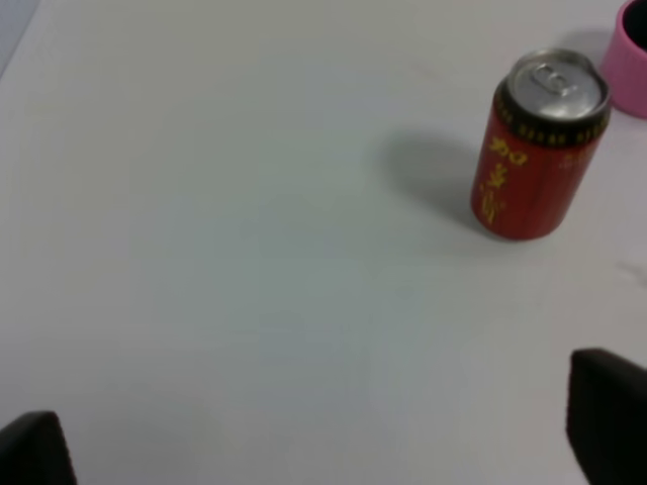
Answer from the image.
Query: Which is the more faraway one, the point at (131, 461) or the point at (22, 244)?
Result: The point at (22, 244)
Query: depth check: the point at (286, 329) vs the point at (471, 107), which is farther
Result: The point at (471, 107)
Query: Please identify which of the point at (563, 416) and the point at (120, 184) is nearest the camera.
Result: The point at (563, 416)
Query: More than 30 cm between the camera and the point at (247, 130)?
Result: Yes
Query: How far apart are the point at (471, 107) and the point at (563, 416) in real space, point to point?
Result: 24.0 cm
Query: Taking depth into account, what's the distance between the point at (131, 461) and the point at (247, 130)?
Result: 24.9 cm
